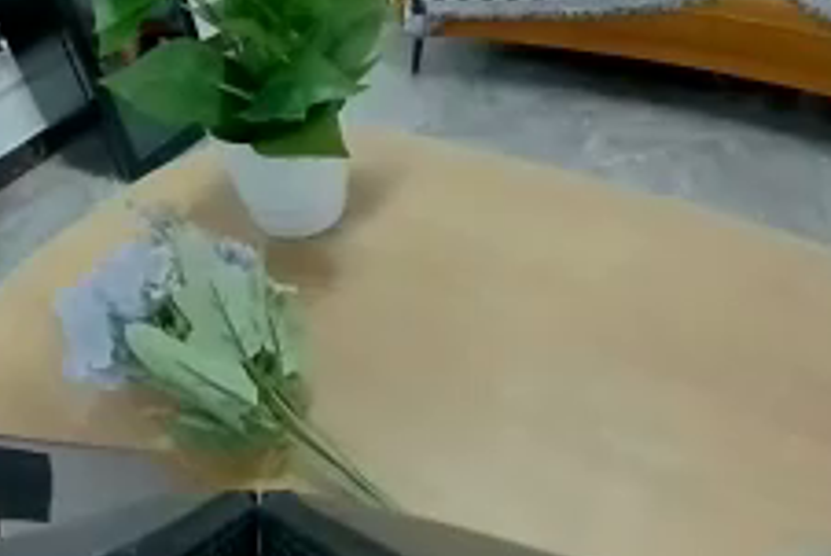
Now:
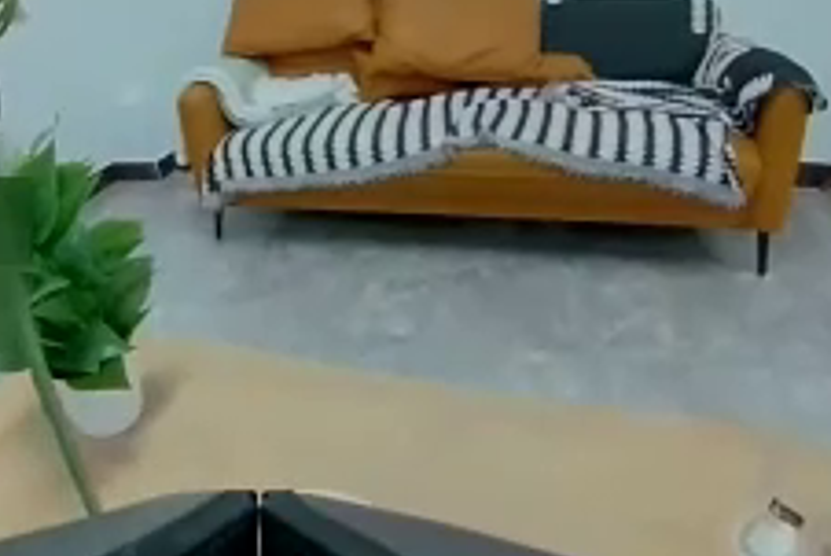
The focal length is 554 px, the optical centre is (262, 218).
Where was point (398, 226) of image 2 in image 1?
[629, 78]
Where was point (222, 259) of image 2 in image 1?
[418, 94]
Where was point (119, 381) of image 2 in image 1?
[332, 145]
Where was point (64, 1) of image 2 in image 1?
out of view
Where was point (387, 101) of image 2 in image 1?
out of view
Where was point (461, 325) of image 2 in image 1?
[698, 200]
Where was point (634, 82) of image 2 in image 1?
out of view
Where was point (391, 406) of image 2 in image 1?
[705, 246]
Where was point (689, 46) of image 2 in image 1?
out of view
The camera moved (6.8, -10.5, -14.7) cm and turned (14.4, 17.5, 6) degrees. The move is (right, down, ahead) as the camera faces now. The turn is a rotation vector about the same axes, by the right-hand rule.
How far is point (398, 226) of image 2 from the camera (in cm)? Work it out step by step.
Match in image 1: (629, 78)
Lens distortion: too large to triangulate
Depth by eye ≈ 177.0 cm
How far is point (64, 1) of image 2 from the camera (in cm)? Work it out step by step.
Match in image 1: out of view, so can't triangulate
Depth by eye ≈ 228.3 cm
